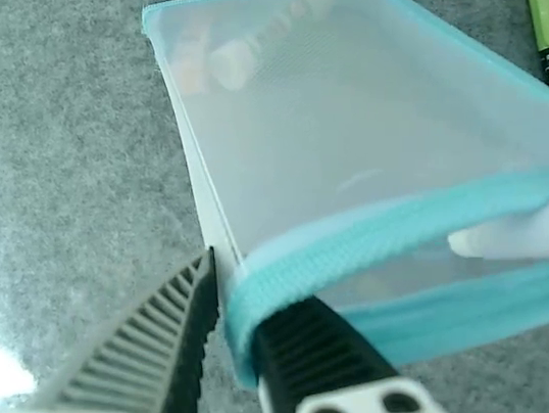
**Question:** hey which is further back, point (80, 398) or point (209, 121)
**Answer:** point (209, 121)

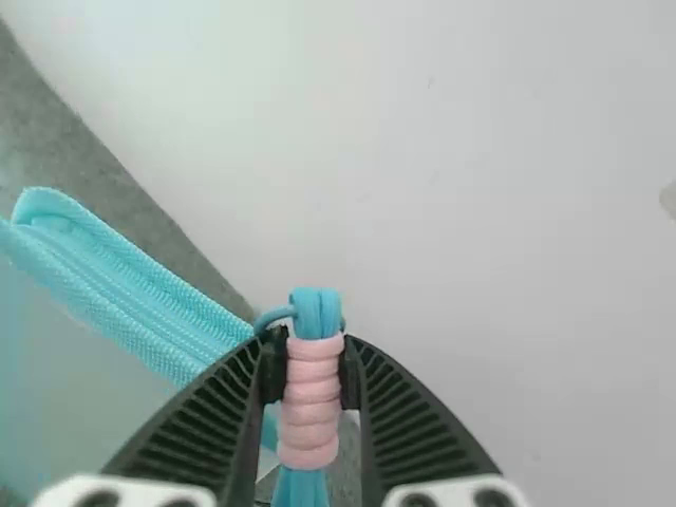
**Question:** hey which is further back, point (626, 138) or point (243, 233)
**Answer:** point (243, 233)

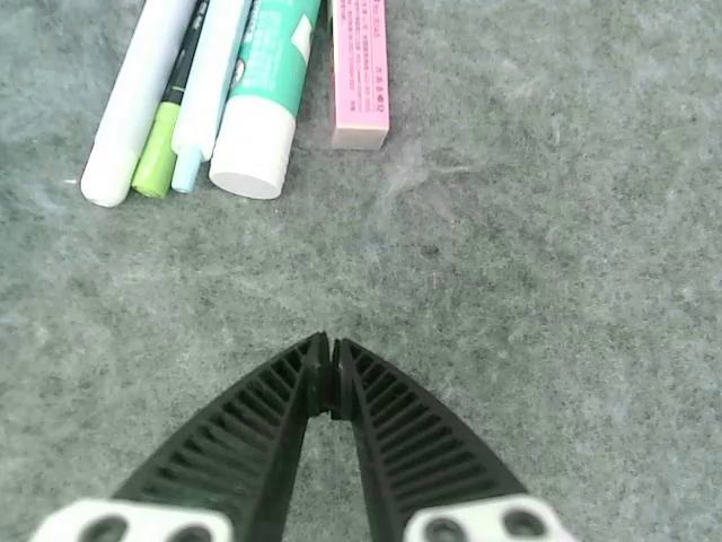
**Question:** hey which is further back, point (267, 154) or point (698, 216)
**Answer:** point (698, 216)

